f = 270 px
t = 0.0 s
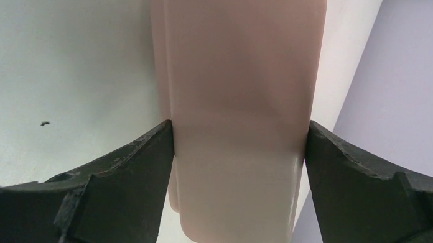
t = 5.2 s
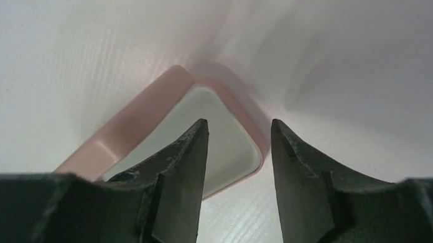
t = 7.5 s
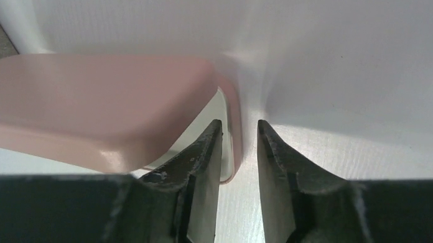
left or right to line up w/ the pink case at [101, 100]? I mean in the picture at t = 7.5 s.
Left.
